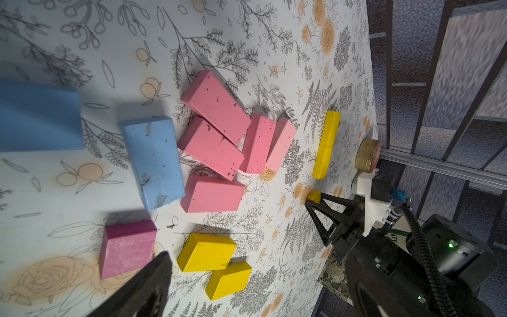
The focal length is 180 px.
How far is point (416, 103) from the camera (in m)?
0.50
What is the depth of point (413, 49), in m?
0.38
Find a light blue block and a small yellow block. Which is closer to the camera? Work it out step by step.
Light blue block: at (148, 133), depth ~ 11.5 cm
Small yellow block: at (333, 116), depth ~ 31.2 cm
Depths: 11.5 < 31.2
Closer to the camera: light blue block
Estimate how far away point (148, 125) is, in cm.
11.4
